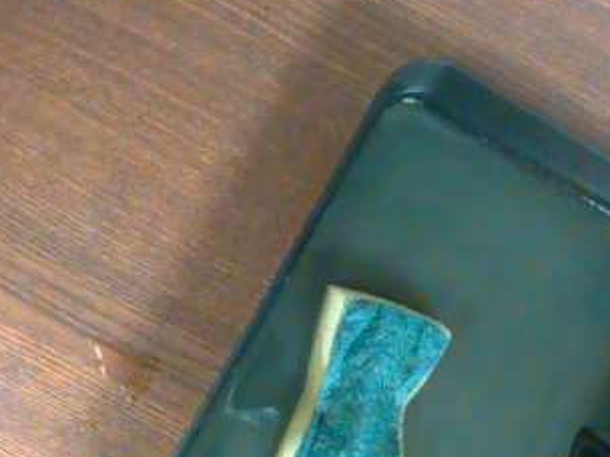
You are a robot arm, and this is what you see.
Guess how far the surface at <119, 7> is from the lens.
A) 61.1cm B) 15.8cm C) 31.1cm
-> C
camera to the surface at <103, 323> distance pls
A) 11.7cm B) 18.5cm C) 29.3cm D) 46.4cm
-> C
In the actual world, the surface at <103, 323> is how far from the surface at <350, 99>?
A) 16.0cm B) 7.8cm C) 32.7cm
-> A
